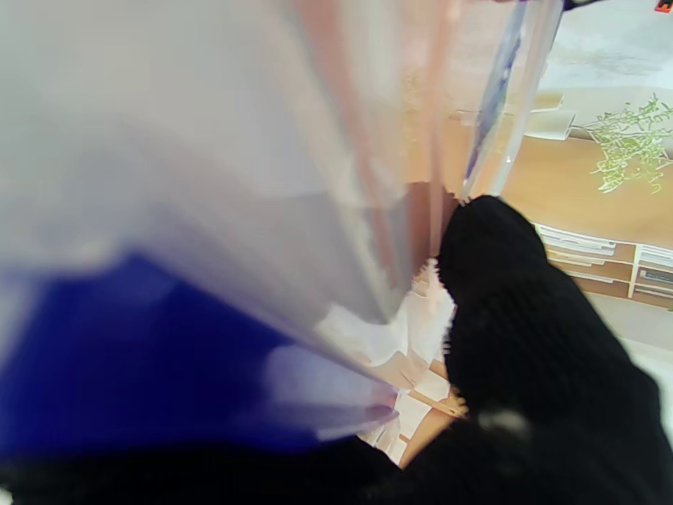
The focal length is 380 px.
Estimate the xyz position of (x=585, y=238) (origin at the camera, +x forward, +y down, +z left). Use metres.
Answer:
(0.627, -0.020, -0.376)

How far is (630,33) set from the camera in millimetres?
701

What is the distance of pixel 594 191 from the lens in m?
0.643

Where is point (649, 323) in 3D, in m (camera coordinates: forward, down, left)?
(0.529, 0.091, -0.396)

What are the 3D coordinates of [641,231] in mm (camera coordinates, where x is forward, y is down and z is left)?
(606, -31, -441)

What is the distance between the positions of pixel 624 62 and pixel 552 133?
0.157 m

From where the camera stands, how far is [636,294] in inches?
21.98

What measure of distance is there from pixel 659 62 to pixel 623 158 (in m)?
0.174

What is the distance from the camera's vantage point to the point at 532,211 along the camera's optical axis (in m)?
0.668

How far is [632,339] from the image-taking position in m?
0.520

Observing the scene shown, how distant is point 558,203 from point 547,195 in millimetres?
21

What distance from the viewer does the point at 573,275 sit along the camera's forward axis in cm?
60.2

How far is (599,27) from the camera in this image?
725 millimetres

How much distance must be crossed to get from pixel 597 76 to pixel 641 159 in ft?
0.560

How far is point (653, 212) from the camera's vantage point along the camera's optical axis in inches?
24.05

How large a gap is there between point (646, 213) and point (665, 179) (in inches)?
2.33

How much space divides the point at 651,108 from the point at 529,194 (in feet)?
0.681

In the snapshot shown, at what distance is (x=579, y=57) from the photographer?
0.723 m
